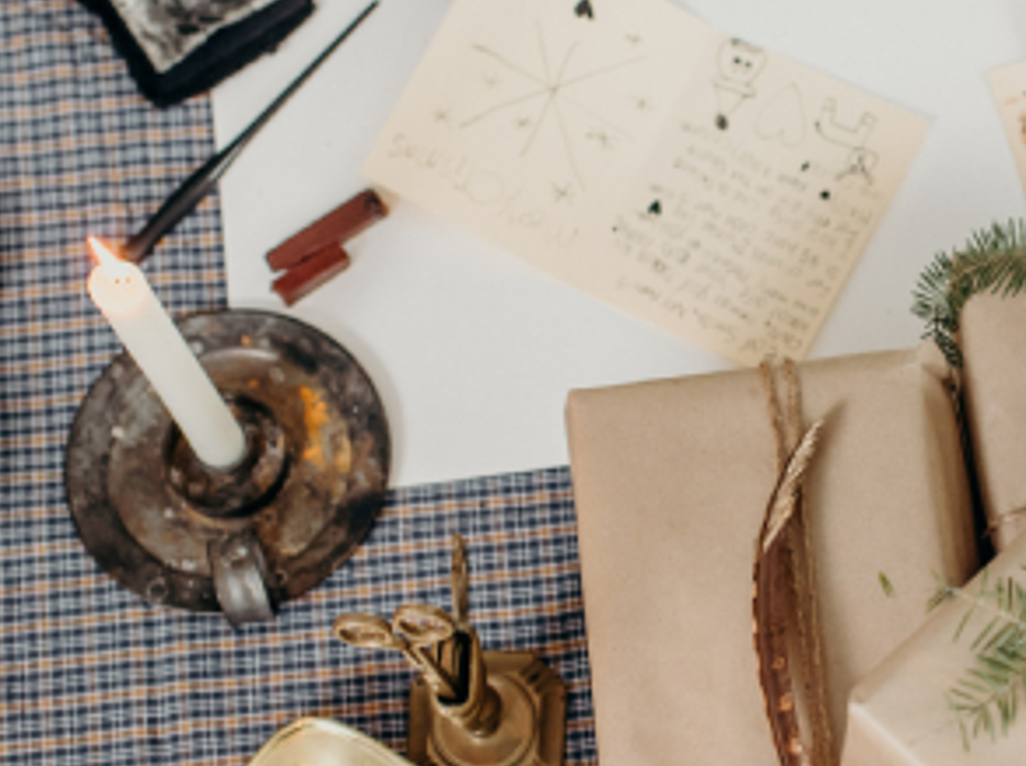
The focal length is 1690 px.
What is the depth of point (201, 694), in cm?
73.0
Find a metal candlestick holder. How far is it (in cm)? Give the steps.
Pixel: (246, 501)
Edges: (85, 547), (379, 396)
Apparent span = √((379 − 85)² + (547 − 396)²) = 331 px
Actual span ≈ 14.3 cm
Distance = focal length × actual span ÷ apparent span = 1690 × 14.3 ÷ 331 = 73.0 cm
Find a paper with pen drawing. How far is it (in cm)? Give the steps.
Pixel: (646, 152)
Edges: (421, 61), (863, 243)
Apparent span = √((863 − 421)² + (243 − 61)²) = 478 px
Actual span ≈ 21.7 cm
Distance = focal length × actual span ÷ apparent span = 1690 × 21.7 ÷ 478 = 76.7 cm
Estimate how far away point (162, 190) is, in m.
0.770
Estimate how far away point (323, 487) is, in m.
0.732
